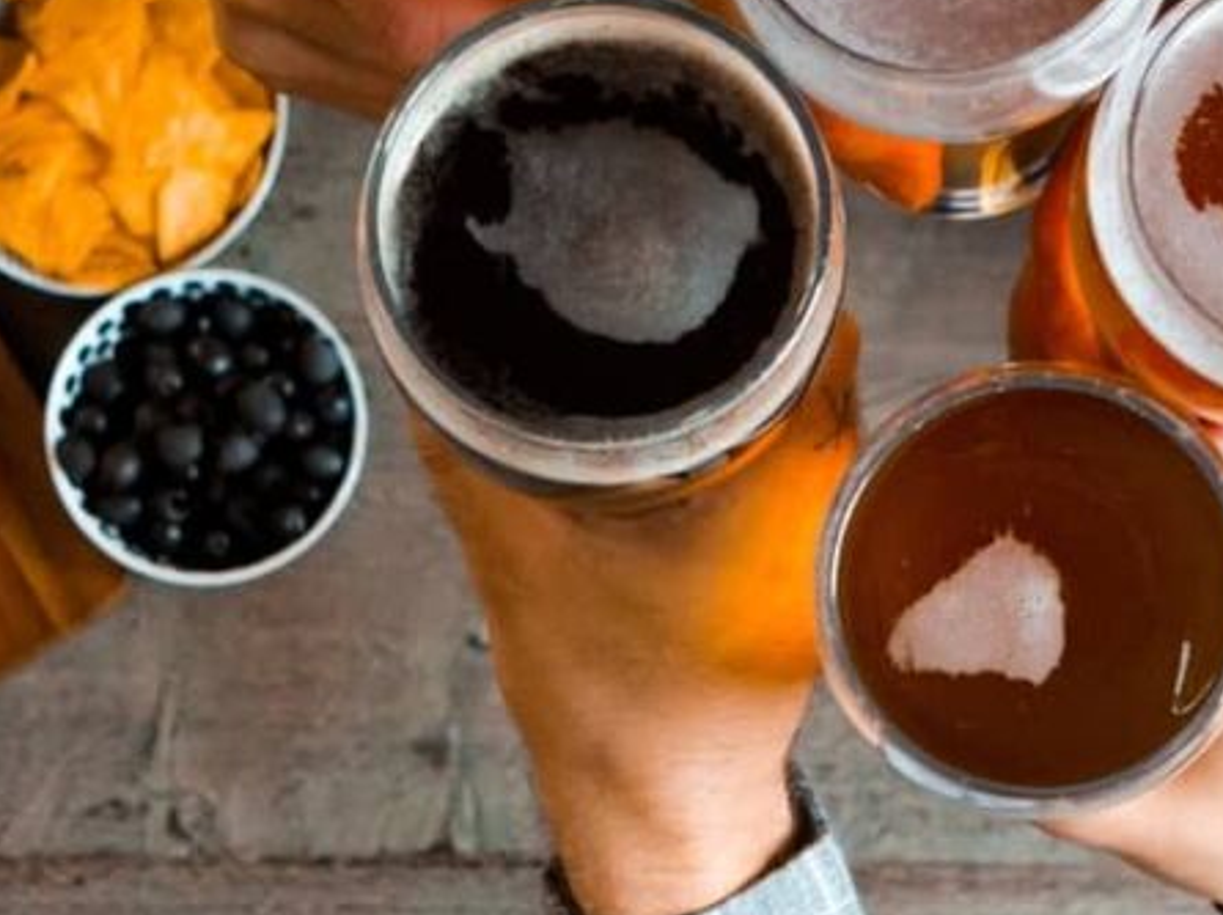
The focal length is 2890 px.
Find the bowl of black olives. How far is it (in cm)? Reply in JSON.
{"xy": [207, 430], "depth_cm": 97.2}
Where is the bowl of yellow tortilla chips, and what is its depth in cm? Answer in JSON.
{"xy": [92, 114], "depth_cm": 96.7}
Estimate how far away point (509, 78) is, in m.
0.62
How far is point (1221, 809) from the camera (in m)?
0.71
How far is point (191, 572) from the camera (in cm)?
96.8
